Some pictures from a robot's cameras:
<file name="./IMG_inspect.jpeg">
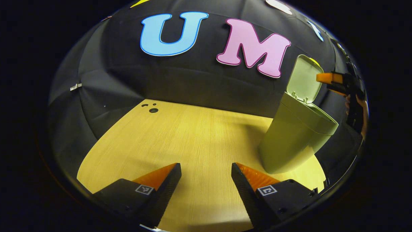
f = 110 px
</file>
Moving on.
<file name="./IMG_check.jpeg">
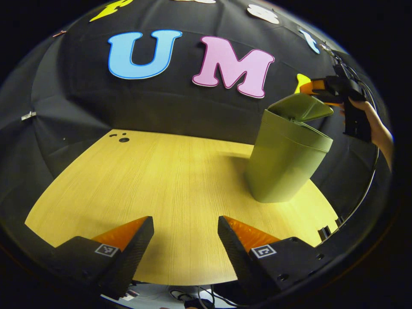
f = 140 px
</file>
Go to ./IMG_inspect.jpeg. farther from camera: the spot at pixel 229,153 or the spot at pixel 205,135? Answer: The spot at pixel 205,135.
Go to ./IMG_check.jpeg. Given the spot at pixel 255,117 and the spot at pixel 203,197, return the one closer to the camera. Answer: The spot at pixel 203,197.
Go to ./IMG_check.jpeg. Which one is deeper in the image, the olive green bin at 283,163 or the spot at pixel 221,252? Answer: The olive green bin at 283,163.
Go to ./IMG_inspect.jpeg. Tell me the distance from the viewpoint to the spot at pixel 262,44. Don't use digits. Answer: Fourteen inches.
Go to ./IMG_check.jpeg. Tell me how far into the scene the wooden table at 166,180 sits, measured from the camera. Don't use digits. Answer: Sixteen inches.
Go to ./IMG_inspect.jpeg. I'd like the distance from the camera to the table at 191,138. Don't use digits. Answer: Seventeen inches.
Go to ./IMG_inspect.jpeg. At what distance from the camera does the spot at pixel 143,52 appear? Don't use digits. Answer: Fifteen inches.
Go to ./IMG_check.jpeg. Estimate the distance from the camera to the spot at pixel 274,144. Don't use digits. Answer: Fourteen inches.
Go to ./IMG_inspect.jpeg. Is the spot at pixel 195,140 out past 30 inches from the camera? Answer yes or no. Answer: No.
